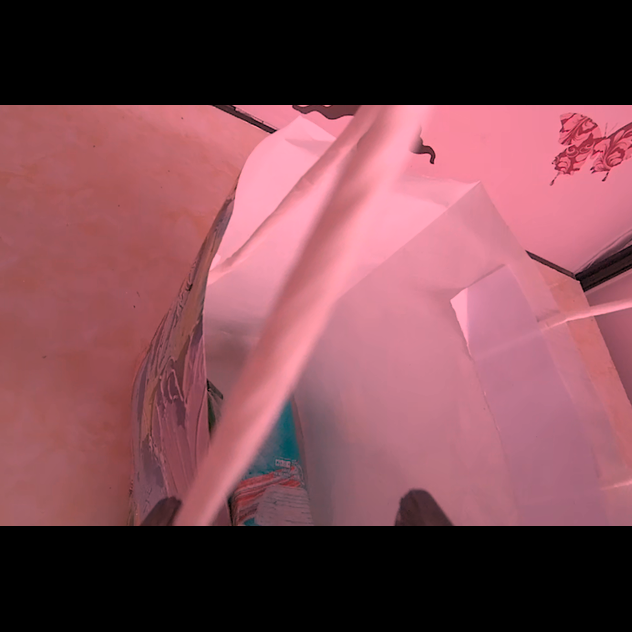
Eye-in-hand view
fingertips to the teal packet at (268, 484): 0.22 meters
